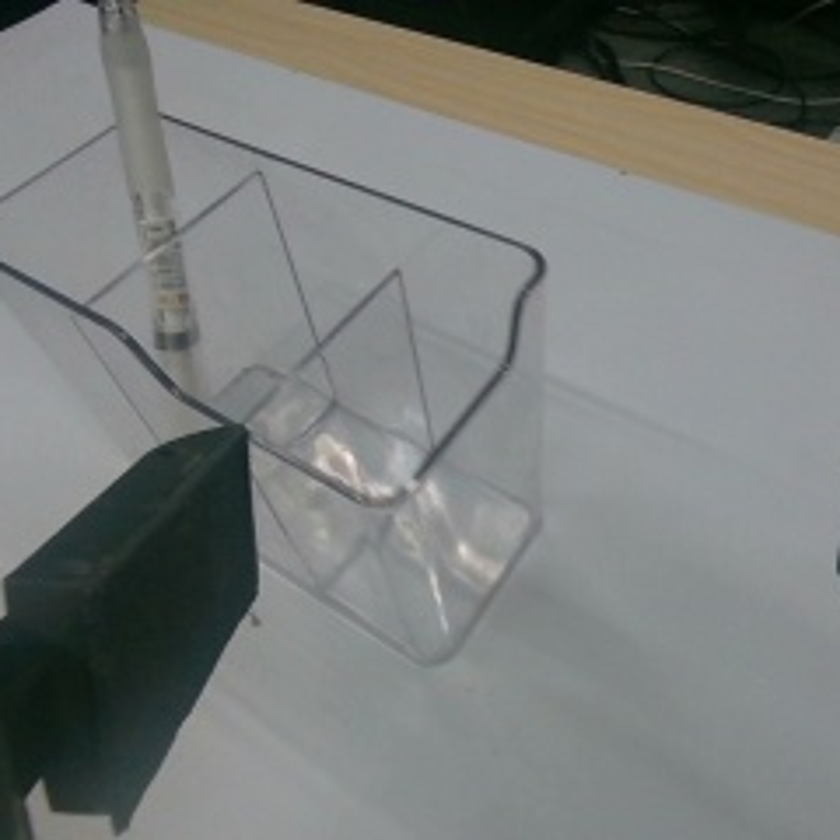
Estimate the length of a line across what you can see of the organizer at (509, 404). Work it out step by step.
True size ≈ 16.5 cm
Opposite edges: (47, 165), (541, 503)
Size in pixels = √((541 − 47)² + (503 − 165)²) = 599 px
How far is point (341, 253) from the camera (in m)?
0.209
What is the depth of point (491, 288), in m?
0.182
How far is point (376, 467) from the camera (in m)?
0.260
